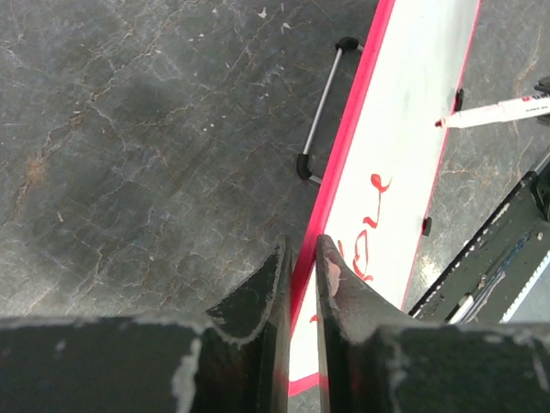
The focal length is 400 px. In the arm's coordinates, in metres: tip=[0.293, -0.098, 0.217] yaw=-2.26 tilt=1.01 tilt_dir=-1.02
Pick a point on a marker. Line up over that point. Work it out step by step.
Marker: at (528, 107)
Spot straight below the gripper: (191, 226)
Offset right in the image ~ 0.110 m
Offset up in the image ~ 0.061 m
Image right, in the arm's axes = (cos(yaw), sin(yaw)) = (cos(-2.26), sin(-2.26)) = (-0.636, -0.772)
Image up, in the arm's axes = (-sin(yaw), cos(yaw)) = (0.772, -0.636)
Move = offset right * image right + offset up * image up = 0.110 * (-0.636, -0.772) + 0.061 * (0.772, -0.636) = (-0.023, -0.124) m
New position = tip + move = (0.293, -0.098) + (-0.023, -0.124) = (0.270, -0.222) m
Length of the move = sqrt((-0.023)**2 + (-0.124)**2) = 0.126 m
Already lined up (within 0.02 m)? 0.126 >= 0.02, so no
